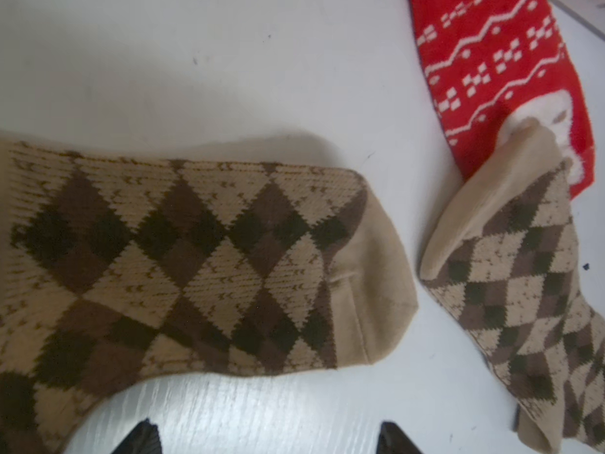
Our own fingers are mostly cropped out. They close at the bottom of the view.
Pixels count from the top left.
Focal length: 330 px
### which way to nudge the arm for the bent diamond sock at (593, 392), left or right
From what I can see, right.

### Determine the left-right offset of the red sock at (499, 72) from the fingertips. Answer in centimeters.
Approximately 9.9 cm to the right.

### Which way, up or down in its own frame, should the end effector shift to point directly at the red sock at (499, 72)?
The gripper should go up.

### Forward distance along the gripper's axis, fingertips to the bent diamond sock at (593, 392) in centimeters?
Estimated 9.8 cm.

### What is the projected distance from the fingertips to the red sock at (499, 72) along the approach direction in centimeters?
Estimated 9.5 cm.

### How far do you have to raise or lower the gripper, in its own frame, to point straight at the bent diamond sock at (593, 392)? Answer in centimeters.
You'd move 9.5 cm down.

